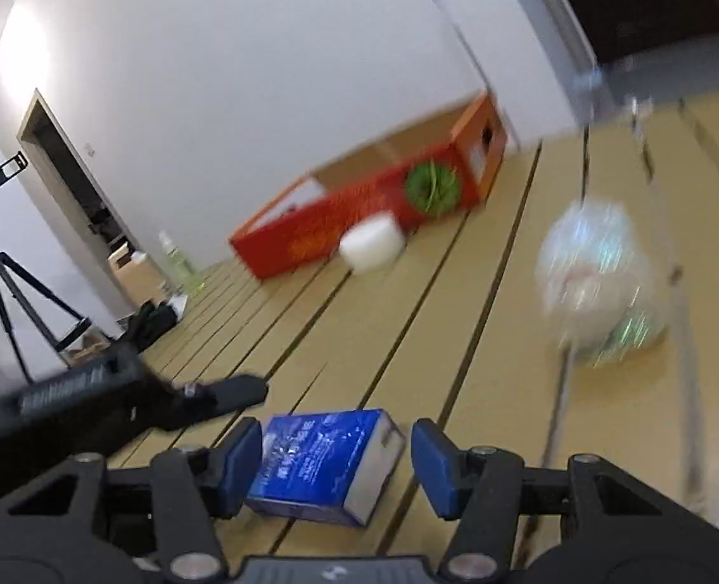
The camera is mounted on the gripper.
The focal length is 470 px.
(1) Does the carton at (374,202) lie farther from the camera than the crumpled bag at (598,281)? True or false?
Solution: True.
(2) Is the camera more than 90cm away from the small tub at (374,243)? True or false?
Solution: False.
(3) Please compare the bench at (462,367) and the tissue pack at (328,465) and say which is nearer to the camera.
Solution: The tissue pack.
(4) What is the distance between the camera and point (649,322)? Round it.
Solution: Approximately 18cm.
(5) Point (330,476) to the crumpled bag at (598,281), how far? Round it.
Solution: Approximately 14cm.
(6) For this image, determine the depth of point (330,476). Round it.
Solution: Approximately 19cm.
(7) Which has the lower depth value, point (417,409) or point (568,393)?
Solution: Point (568,393).
(8) What's the depth to point (615,428)? Round it.
Solution: Approximately 16cm.
